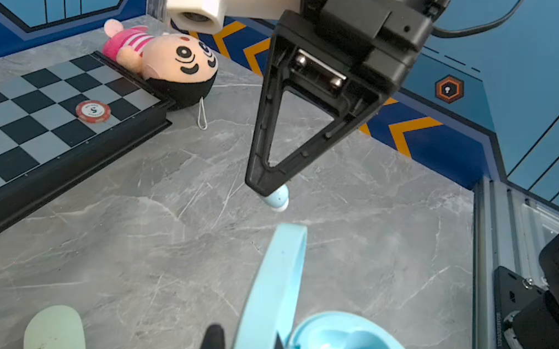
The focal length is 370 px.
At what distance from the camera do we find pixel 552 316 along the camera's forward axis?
407 millimetres

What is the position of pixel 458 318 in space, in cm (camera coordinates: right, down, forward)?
(19.6, 14.6, 45.6)

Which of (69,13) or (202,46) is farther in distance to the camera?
(69,13)

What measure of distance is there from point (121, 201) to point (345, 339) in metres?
0.345

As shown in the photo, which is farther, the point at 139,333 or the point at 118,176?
the point at 118,176

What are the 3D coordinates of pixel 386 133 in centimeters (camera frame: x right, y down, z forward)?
(20.0, -7.7, 73.1)

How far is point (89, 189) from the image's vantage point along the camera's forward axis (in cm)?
39.8

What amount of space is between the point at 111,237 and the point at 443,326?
1.196ft

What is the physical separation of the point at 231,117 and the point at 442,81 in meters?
0.364

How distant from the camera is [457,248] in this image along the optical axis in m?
0.540

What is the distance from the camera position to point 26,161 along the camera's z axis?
0.350 m

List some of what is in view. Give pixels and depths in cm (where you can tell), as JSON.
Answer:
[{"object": "lid", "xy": [269, 295], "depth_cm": 8.8}, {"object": "bud", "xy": [279, 200]}]

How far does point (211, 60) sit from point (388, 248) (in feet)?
1.118

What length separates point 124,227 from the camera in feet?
1.257

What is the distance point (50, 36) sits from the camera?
1.949 ft

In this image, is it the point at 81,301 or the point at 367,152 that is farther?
the point at 367,152

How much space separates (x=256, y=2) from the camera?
212mm

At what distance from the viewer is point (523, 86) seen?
1.997 ft
